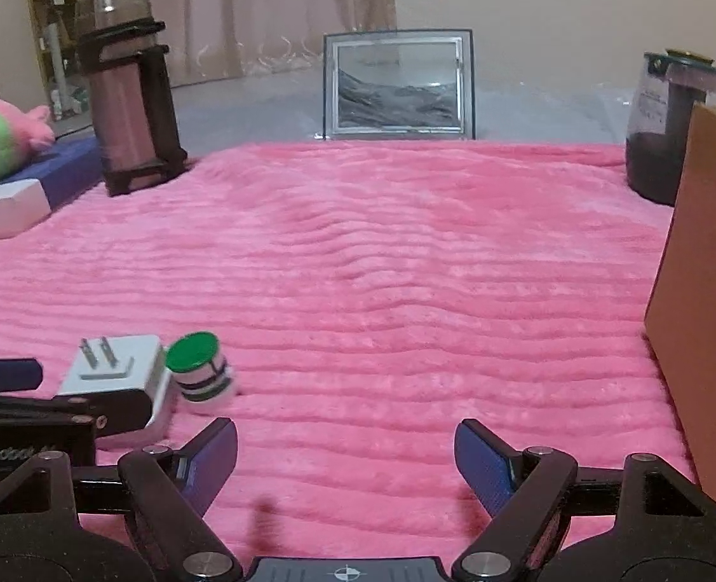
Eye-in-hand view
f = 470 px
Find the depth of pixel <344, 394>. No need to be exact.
9 in
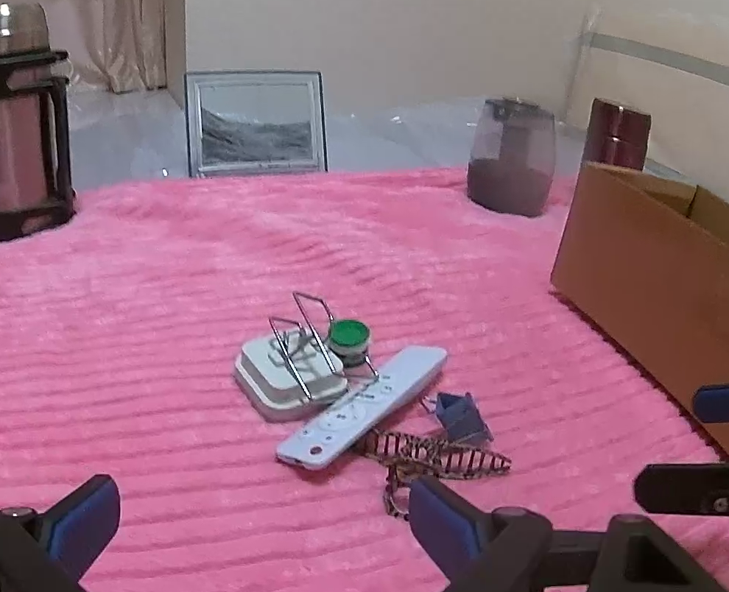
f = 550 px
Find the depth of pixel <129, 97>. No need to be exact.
66 in
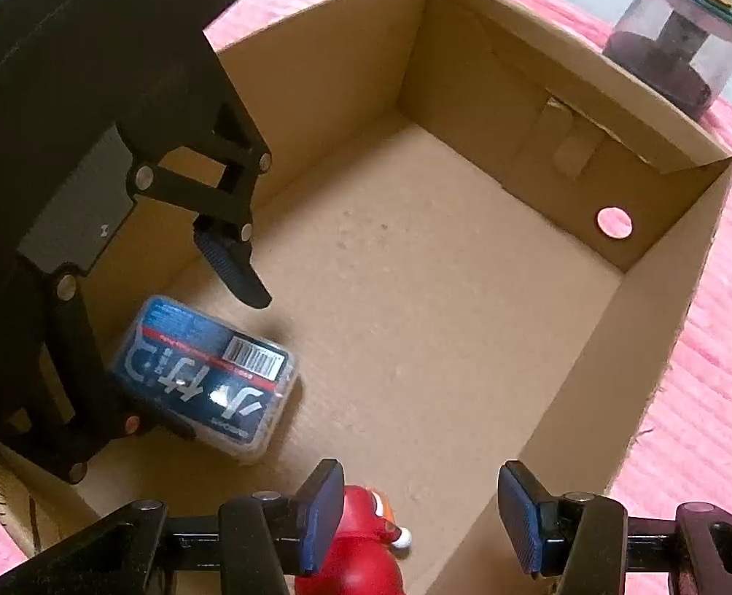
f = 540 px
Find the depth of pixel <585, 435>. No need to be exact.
8 in
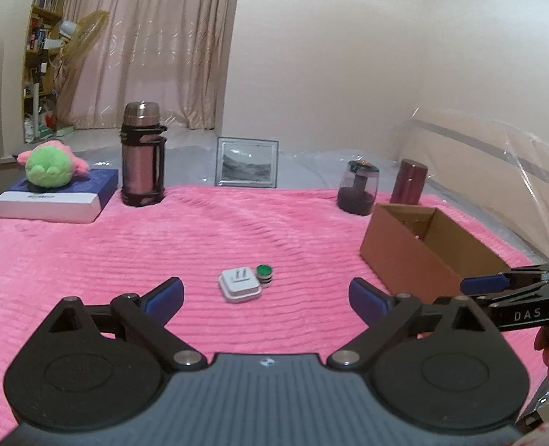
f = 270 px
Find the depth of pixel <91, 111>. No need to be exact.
65 in
